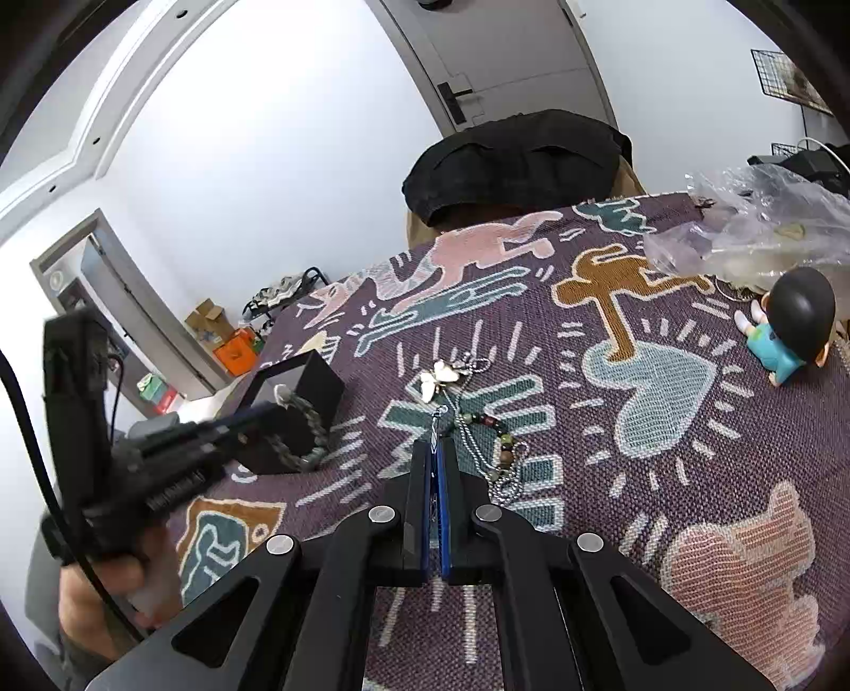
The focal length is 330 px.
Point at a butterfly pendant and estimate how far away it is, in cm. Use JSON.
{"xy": [444, 375], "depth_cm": 29.2}
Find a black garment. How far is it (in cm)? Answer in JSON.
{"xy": [547, 159], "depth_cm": 51.1}
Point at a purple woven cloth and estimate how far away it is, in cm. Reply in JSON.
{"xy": [665, 445], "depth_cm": 16.9}
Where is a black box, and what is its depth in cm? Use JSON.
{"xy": [305, 372], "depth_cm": 31.2}
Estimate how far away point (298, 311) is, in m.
0.599
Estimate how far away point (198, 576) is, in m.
0.239
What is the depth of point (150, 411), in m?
2.556
